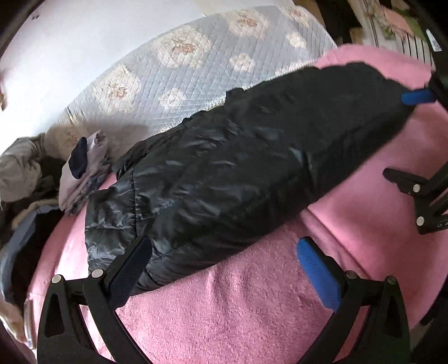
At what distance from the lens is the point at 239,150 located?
0.157 meters

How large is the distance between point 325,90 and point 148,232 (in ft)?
0.855

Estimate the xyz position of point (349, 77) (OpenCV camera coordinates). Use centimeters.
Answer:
(19.9, -17.2, 17.4)

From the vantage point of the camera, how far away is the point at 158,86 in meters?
0.519

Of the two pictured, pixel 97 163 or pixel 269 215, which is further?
pixel 97 163

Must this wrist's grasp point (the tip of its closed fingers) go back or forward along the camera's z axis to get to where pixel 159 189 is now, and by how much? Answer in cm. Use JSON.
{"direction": "forward", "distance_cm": 4.0}

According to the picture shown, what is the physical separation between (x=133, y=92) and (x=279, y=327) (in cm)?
72.3

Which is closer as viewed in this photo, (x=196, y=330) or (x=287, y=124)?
(x=196, y=330)

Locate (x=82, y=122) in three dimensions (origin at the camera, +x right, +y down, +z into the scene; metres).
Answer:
(-0.581, -0.264, 0.499)

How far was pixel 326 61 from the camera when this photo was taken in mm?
406

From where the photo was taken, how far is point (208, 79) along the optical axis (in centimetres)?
53.1

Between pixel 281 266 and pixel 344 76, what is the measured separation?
28.3 centimetres

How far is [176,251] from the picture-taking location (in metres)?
0.125

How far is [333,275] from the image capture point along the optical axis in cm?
6.0

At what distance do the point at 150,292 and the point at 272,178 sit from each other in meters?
0.158

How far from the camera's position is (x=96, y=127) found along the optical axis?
0.523 meters

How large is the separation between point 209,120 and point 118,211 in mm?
159

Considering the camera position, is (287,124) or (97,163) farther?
(97,163)

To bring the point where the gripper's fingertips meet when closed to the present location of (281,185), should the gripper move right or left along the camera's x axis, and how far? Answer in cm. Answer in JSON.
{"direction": "right", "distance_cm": 4.4}

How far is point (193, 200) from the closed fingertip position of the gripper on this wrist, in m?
0.035

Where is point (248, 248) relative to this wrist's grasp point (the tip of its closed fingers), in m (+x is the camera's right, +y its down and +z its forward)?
(0.024, 0.023, 0.022)

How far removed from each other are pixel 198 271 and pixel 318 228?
0.123 metres

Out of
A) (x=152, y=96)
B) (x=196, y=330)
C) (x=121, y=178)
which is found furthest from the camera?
(x=152, y=96)

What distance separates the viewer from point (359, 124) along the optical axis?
12.3 cm

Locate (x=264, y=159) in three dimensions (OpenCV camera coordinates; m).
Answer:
(0.034, -0.022, 0.137)

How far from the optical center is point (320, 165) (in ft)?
0.405

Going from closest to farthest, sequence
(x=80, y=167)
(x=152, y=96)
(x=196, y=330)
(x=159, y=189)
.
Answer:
(x=196, y=330)
(x=159, y=189)
(x=80, y=167)
(x=152, y=96)
